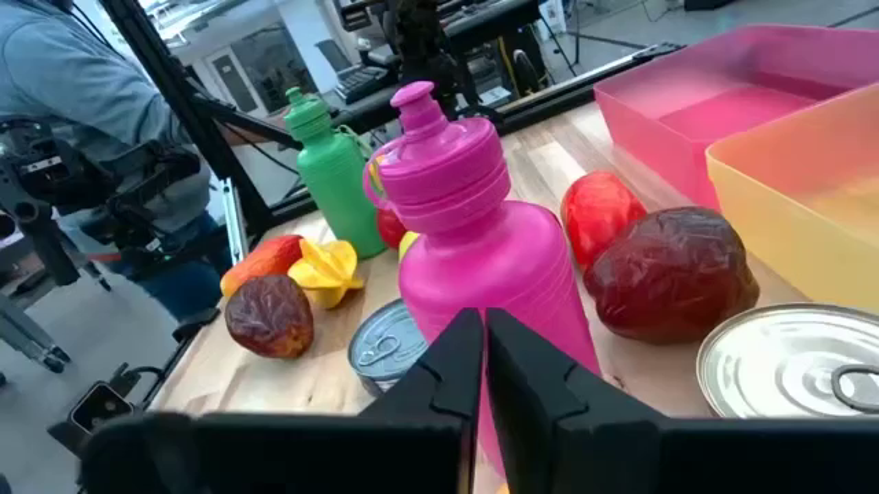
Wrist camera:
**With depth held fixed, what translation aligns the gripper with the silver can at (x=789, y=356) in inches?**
right 5.7 inches, down 2.3 inches

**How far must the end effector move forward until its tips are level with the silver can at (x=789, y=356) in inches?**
2.8 inches

